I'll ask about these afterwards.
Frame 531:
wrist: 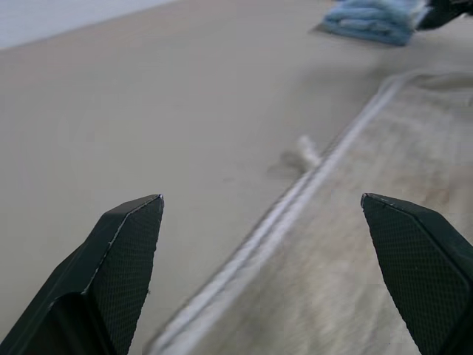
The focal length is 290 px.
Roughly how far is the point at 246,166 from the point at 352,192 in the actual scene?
approximately 88 mm
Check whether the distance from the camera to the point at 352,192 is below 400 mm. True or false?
true
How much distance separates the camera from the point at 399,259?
approximately 81 mm
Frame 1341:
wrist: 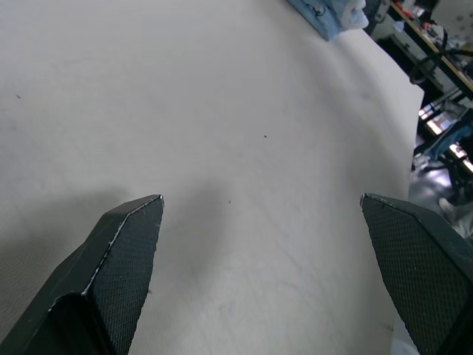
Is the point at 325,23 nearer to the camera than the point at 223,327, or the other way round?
the point at 223,327
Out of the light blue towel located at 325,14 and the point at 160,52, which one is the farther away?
the light blue towel located at 325,14
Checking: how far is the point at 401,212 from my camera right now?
approximately 78 mm
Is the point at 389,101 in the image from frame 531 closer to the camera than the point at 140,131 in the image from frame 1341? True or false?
false
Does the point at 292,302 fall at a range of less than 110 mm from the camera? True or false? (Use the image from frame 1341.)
false
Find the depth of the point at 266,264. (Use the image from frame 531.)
approximately 175 mm
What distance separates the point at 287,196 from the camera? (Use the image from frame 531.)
approximately 221 mm
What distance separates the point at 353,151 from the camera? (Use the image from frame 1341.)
approximately 271 mm
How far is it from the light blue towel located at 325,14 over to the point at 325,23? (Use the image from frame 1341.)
approximately 12 mm
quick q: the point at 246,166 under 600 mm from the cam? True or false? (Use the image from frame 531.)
true
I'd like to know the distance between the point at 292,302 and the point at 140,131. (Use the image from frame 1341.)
approximately 111 mm
